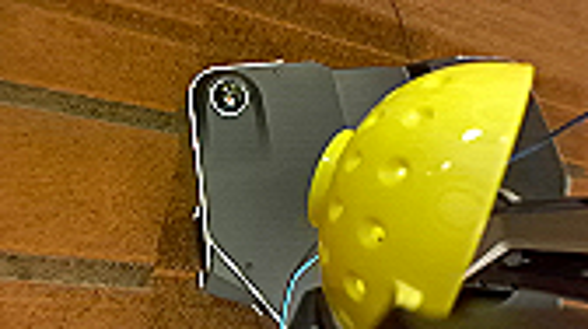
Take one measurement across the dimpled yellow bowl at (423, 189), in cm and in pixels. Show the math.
Physical span ≈ 4.0 cm
Edges: (338, 161), (488, 211)
Apparent span = √((488 - 338)² + (211 - 161)²) = 158 px
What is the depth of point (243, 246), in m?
0.422
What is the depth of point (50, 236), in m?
0.616
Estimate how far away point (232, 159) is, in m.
0.451
